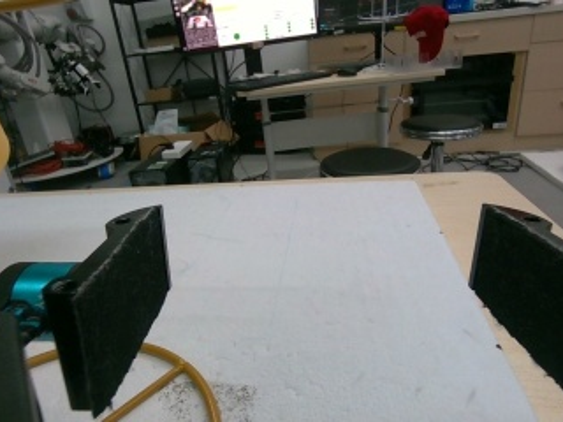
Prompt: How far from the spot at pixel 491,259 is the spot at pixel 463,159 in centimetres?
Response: Approximately 266.5 cm

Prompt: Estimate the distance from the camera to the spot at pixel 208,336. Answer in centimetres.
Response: Approximately 22.2 cm

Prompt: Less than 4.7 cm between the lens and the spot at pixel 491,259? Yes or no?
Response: No

